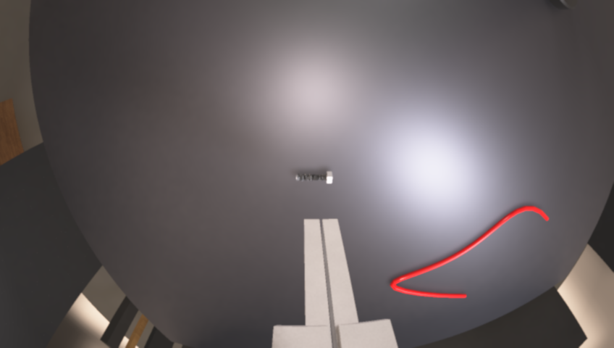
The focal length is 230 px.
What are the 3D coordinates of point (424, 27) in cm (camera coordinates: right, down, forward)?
(9.1, -11.3, 13.3)

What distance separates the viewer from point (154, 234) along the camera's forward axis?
230 mm

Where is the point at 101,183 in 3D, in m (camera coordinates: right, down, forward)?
(-0.259, 0.012, 0.203)

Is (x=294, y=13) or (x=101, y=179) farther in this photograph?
(x=101, y=179)

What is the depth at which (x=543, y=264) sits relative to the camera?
260 millimetres

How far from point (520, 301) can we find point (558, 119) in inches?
18.83

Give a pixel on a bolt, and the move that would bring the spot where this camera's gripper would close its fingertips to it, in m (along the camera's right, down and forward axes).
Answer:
(316, 177), offset (0.000, -0.028, 0.050)

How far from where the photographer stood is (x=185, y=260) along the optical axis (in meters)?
0.245

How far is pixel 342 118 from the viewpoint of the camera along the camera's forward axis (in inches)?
6.63

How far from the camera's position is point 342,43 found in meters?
0.144

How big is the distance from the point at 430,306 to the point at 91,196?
530 millimetres

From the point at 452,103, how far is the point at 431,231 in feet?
0.439

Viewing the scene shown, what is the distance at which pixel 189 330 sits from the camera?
1.139 ft

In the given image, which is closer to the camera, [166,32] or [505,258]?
[166,32]

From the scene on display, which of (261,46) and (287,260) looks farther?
(287,260)

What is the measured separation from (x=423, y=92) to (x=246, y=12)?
149 millimetres

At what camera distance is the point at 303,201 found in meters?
0.200

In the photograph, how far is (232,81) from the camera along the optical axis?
0.518 ft
